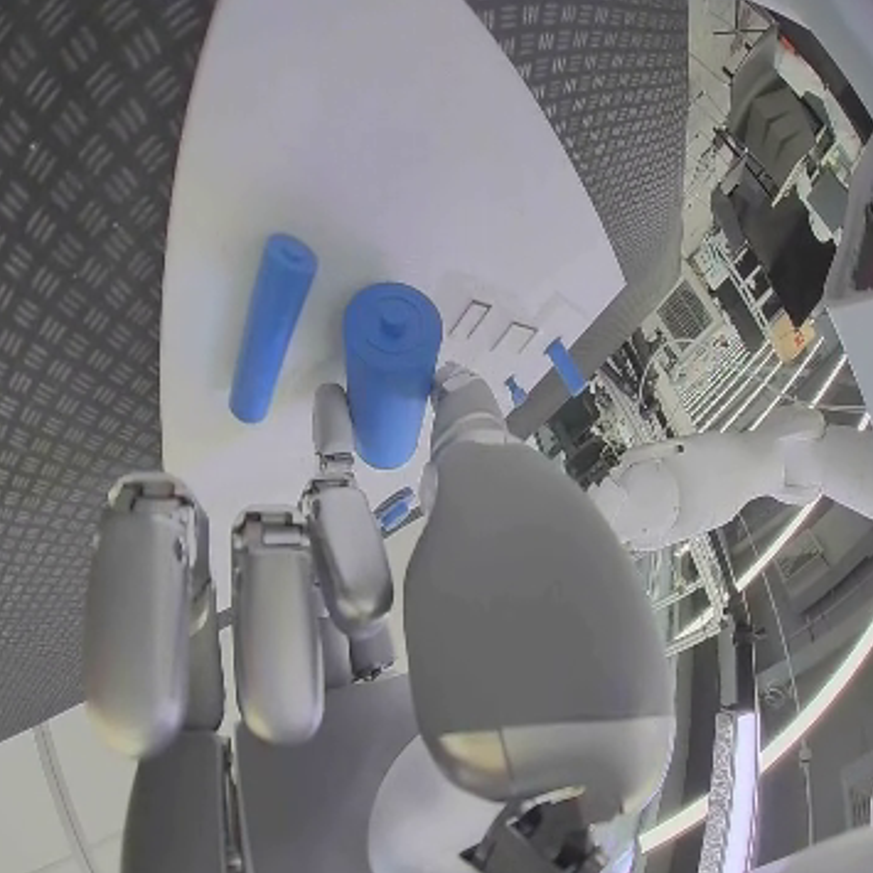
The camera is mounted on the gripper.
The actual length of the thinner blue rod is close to 1.9 inches.
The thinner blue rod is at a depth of 3.1 inches.
